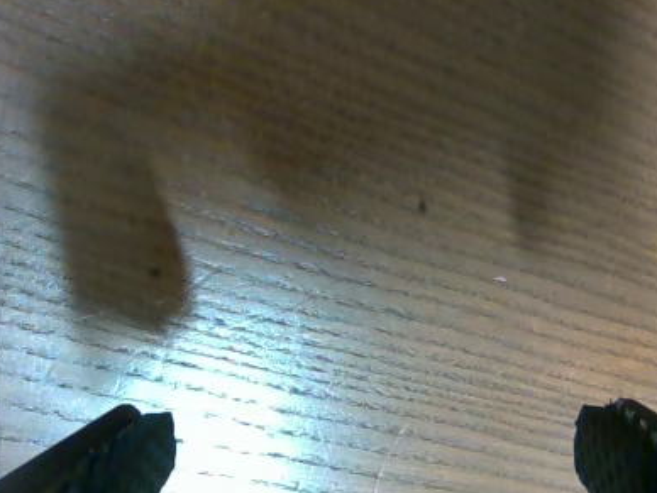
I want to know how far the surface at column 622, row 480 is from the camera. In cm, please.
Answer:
7.9 cm.
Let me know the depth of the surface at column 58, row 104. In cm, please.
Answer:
10.1 cm.
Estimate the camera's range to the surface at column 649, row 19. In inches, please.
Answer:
4.5 in.
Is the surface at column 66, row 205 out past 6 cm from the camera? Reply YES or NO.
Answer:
YES.
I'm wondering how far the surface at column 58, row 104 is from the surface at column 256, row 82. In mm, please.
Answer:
35 mm.
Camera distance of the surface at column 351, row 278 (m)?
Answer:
0.120 m.
